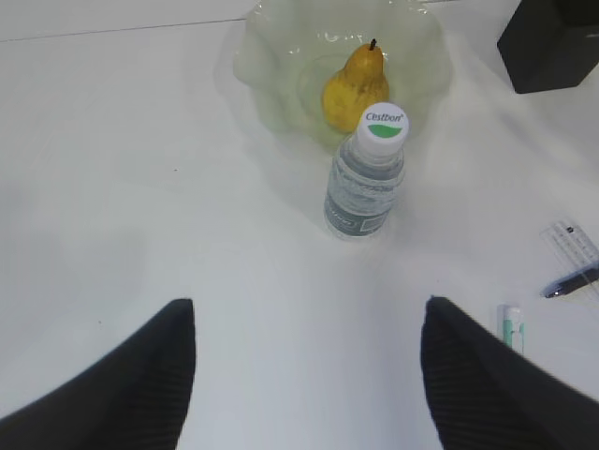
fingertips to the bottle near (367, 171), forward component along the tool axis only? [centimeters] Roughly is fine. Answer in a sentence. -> The forward offset of the bottle near (367, 171) from the gripper's fingertips along the tool axis is 21 cm.
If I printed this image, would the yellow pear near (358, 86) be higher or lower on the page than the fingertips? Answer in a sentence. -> The yellow pear near (358, 86) is higher in the image.
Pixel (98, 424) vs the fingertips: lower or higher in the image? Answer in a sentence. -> In the image, pixel (98, 424) appears lower than the fingertips.
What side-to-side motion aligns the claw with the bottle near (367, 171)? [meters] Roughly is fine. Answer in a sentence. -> Taken left-right from the claw, the bottle near (367, 171) is located 0.04 m right.
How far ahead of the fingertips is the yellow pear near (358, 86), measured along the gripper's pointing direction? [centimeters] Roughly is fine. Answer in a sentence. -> In the gripper's forward direction, the gap from the tips to the yellow pear near (358, 86) measures 35 cm.
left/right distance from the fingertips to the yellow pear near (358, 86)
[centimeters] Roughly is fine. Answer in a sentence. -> Measured sideways from the fingers, the position of the yellow pear near (358, 86) is 5 cm right.
